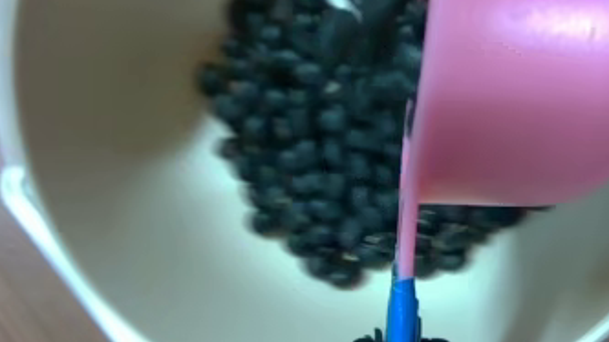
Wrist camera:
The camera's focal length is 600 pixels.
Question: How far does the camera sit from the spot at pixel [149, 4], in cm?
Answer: 18.3 cm

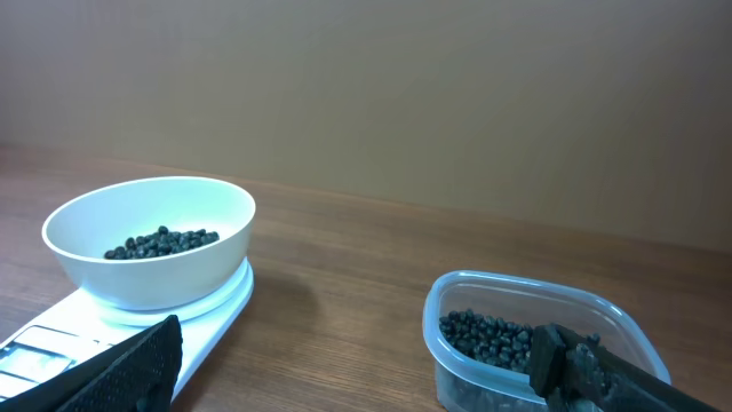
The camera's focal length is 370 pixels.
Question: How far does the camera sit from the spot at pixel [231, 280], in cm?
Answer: 34.5 cm

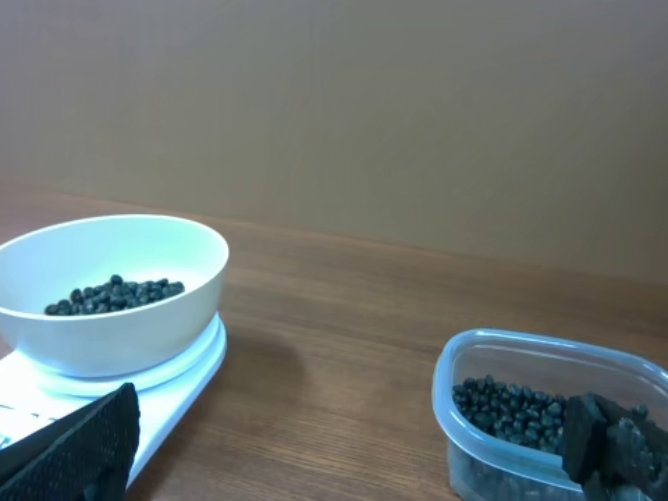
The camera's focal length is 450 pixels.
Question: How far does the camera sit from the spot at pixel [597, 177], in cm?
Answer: 52.6 cm

